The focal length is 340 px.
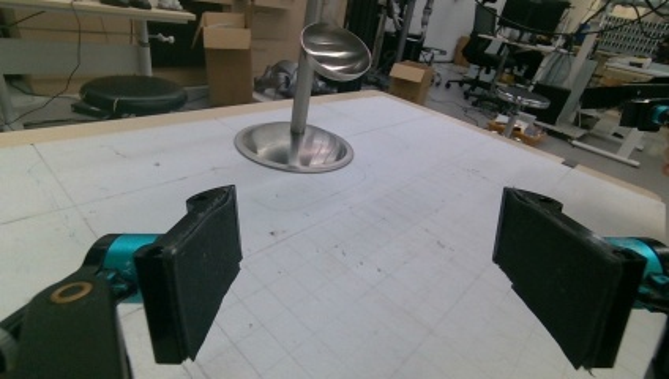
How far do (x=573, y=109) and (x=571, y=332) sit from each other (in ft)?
12.158

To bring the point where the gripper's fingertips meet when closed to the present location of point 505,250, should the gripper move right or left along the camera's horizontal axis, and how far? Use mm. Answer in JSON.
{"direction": "right", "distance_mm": 39}

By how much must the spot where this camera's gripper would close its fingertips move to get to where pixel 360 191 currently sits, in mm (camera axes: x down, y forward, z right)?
(-5, 250, 18)

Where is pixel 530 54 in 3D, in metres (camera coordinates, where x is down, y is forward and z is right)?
(-1.400, 3.526, 2.034)

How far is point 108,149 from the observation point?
353 mm

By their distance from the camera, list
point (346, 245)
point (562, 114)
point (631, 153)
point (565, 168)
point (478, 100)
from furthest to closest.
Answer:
1. point (478, 100)
2. point (562, 114)
3. point (631, 153)
4. point (565, 168)
5. point (346, 245)

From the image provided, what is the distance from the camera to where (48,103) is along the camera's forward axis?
1854 mm

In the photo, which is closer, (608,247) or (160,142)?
(608,247)

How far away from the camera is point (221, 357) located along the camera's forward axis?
0.599 feet

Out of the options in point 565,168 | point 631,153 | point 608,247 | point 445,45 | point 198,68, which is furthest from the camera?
point 445,45

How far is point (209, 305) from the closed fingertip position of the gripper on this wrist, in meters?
0.055

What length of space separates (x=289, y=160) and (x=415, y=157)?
0.181 meters

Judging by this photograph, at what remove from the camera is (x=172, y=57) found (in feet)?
7.452

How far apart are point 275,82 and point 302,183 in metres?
2.455

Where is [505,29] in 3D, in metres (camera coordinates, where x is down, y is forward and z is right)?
(-1.637, 3.475, 1.747)

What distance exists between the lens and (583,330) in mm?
69

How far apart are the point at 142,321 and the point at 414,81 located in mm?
2951

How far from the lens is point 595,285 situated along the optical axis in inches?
2.57

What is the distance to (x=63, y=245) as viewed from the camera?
9.11 inches

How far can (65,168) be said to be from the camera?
1.018 ft

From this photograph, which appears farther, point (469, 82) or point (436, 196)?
point (469, 82)

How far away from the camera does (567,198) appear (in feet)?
1.431

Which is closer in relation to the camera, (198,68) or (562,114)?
(198,68)

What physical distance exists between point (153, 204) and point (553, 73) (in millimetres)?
3629

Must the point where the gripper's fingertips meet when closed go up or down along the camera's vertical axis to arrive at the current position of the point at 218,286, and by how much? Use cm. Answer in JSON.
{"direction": "down", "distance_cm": 1.7}

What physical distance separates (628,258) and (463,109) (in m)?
3.445

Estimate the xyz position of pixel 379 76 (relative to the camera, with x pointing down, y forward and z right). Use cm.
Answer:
(-118.8, 360.5, 47.1)
